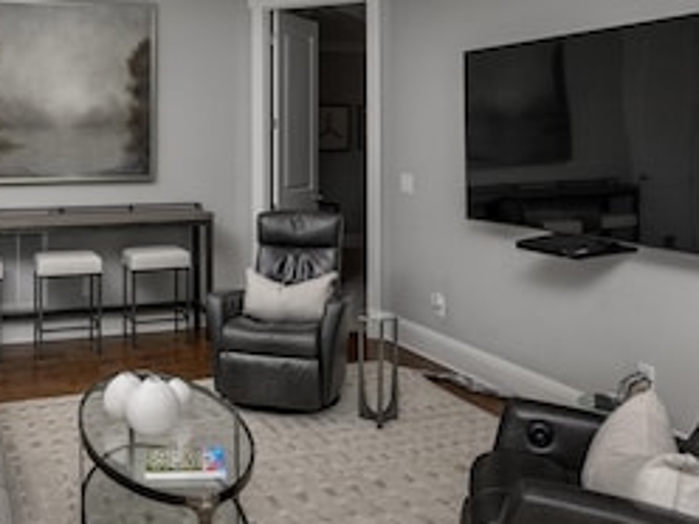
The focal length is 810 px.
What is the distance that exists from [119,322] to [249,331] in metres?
2.02

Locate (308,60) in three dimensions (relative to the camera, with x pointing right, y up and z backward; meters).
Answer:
(-0.34, 1.60, -6.24)

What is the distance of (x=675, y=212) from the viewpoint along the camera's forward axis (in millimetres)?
3451

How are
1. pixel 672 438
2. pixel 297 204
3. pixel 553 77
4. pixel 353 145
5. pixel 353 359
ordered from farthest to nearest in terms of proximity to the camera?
pixel 353 145 → pixel 297 204 → pixel 353 359 → pixel 553 77 → pixel 672 438

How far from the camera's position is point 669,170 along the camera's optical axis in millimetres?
3443

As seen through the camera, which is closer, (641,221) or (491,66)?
(641,221)

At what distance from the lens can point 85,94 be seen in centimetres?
534

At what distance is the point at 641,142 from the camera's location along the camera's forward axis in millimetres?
3537

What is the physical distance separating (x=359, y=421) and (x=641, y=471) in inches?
83.5

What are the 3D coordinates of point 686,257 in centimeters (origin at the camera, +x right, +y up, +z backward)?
(135, 4, -359)

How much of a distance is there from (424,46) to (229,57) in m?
1.55

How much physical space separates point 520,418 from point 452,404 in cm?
175

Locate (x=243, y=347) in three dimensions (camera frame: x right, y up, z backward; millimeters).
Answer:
(-538, -409, -3996)

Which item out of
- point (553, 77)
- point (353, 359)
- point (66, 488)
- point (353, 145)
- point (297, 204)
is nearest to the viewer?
point (66, 488)

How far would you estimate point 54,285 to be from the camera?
547cm

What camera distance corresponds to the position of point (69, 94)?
17.4 ft

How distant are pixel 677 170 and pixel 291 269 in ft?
6.62

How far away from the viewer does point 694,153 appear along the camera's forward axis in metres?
3.33

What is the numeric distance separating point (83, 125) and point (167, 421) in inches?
136

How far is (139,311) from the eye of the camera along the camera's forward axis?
5.70 m

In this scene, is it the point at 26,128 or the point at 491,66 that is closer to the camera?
the point at 491,66

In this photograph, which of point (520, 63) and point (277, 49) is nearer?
point (520, 63)

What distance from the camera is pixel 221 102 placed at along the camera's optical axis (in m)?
5.84
